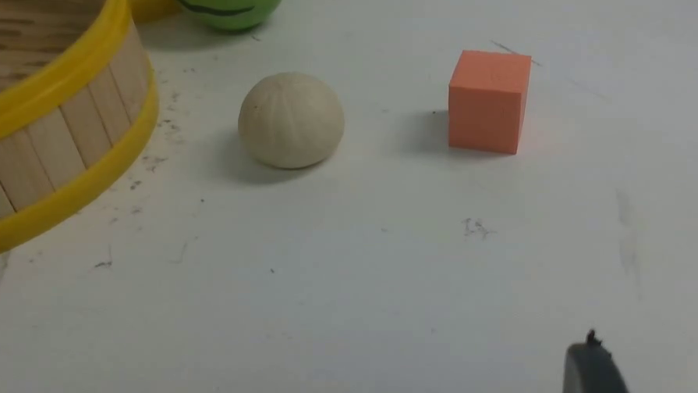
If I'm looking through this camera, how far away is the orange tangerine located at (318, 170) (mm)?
I can't find the orange tangerine in this picture.
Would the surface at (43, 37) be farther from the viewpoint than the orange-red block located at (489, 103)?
yes
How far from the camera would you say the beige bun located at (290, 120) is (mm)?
From the look of it, the beige bun located at (290, 120) is 330mm from the camera.
